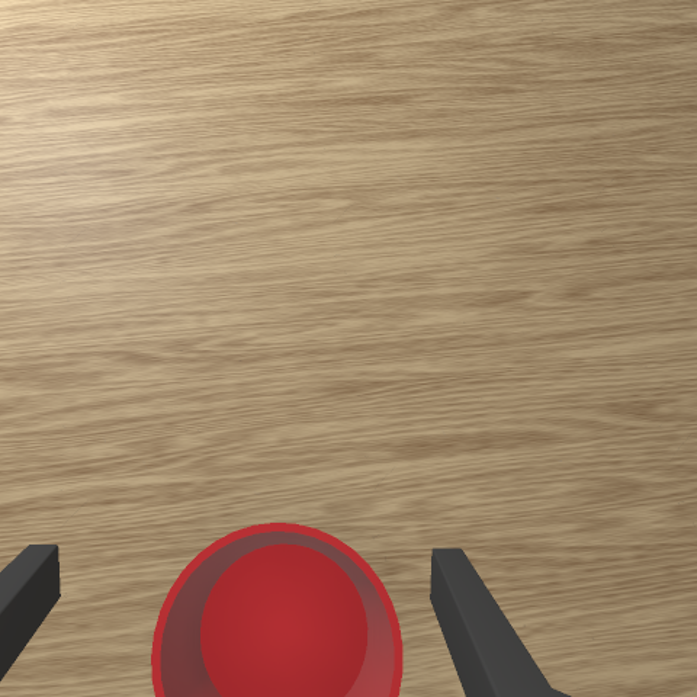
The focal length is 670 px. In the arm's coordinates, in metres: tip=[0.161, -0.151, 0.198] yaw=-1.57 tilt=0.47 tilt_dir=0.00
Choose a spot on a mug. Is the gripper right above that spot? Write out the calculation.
Mug: at (278, 620)
Spot straight below the gripper: (279, 575)
Error right in the picture ≈ -0.001 m
Error up in the picture ≈ -0.020 m
Picture right, in the arm's axes = (cos(yaw), sin(yaw)) = (cos(-1.57), sin(-1.57)) = (0.001, -1.000)
Picture up, in the arm's axes = (-sin(yaw), cos(yaw)) = (1.000, 0.001)
Move = error right × picture right + error up × picture up = -0.001 × (0.001, -1.000) + (-0.020) × (1.000, 0.001) = (-0.020, 0.001) m
Target = tip + move = (0.161, -0.151) + (-0.020, 0.001) = (0.141, -0.150) m
Length of the move = √((-0.020)² + 0.001²) = 0.02002 m
Lined up (within 0.02 m)? 0.02002 ≥ 0.02, so no
